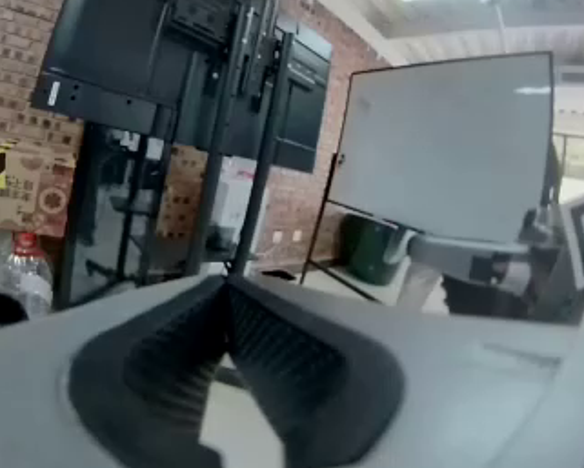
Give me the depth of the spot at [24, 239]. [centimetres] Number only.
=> 71.3
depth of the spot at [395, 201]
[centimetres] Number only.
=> 148.6
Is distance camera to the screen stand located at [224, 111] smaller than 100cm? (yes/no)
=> yes
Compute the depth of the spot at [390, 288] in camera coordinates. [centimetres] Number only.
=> 292.8
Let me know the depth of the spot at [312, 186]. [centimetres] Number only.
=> 239.1
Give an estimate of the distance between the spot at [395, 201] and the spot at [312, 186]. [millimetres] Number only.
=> 1008
